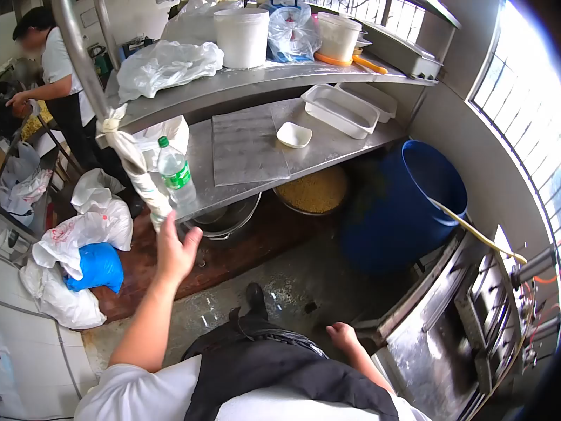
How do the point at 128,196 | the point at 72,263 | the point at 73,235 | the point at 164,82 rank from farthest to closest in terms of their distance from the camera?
the point at 128,196 → the point at 73,235 → the point at 72,263 → the point at 164,82

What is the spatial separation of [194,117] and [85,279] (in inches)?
42.77

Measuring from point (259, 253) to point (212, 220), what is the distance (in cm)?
50.0

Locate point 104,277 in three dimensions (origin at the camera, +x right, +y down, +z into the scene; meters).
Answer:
(-1.098, 0.424, 0.977)

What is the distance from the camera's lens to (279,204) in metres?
1.449

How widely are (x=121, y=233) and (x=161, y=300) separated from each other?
123.4 centimetres

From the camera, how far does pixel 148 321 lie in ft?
1.085

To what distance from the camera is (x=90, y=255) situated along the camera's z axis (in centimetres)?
87.9

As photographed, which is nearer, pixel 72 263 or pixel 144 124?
pixel 144 124

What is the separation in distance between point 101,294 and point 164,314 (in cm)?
123.5

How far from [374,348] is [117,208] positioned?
172.5 cm

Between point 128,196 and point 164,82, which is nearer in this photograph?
point 164,82

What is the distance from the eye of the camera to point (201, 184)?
2.655 feet

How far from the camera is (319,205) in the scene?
1416 millimetres

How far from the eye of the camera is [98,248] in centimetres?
101.2

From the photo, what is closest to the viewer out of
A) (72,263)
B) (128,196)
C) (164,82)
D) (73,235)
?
(164,82)

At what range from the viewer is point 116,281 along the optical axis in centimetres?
108.5

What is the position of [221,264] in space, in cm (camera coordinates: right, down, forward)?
(-39.3, 36.8, 139.0)

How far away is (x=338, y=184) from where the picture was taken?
1490 millimetres

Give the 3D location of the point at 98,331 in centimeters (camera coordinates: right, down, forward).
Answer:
(-154.3, 106.9, 113.6)

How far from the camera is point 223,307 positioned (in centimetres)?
126.7

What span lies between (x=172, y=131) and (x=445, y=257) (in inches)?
54.27
